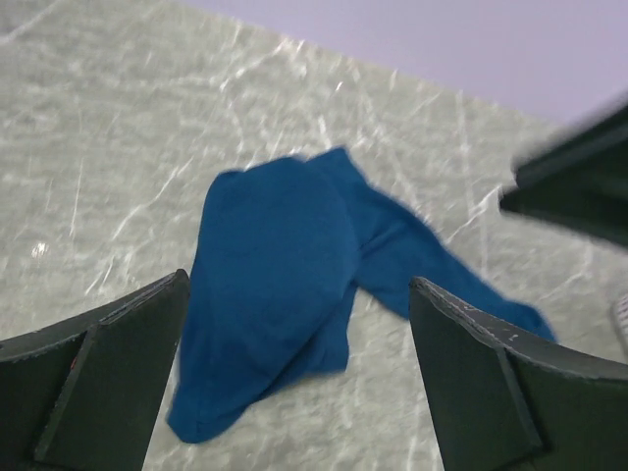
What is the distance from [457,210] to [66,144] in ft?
1.650

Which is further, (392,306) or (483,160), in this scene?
(483,160)

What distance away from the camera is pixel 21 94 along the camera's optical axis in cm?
39.1

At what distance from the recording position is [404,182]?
1.817 feet

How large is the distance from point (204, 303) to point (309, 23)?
48.4 centimetres

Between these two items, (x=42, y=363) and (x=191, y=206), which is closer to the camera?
(x=42, y=363)

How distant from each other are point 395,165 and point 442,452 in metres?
0.489

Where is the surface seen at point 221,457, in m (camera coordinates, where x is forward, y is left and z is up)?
(0.308, 0.074, -0.178)

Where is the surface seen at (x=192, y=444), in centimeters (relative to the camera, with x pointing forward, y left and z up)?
(30.4, 9.6, -16.5)

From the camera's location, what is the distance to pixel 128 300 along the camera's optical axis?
0.366 feet

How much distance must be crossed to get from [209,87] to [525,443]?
1.691 ft

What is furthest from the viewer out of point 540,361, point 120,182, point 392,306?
point 392,306

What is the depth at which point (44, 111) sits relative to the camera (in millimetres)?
392

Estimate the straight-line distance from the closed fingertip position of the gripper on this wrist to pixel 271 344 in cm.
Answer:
21.2

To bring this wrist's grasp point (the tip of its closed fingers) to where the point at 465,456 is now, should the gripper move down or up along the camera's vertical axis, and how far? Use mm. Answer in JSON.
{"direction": "down", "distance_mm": 37}

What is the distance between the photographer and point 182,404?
31.0 centimetres

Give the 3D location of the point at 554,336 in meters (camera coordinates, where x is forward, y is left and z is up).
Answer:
(0.516, -0.329, -0.133)

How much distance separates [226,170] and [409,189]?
0.262 meters

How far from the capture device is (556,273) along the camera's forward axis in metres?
0.590

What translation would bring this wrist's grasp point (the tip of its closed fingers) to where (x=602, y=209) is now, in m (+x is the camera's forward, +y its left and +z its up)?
(0.013, -0.130, 0.030)

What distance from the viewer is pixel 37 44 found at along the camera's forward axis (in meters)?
0.427

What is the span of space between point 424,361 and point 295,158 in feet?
1.258

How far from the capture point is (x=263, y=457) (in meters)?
0.319

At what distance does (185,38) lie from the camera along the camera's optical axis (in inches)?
20.57

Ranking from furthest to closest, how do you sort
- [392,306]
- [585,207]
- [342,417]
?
1. [392,306]
2. [342,417]
3. [585,207]

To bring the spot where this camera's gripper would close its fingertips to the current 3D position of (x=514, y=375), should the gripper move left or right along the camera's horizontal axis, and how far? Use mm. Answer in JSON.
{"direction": "right", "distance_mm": 44}

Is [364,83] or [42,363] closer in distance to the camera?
[42,363]
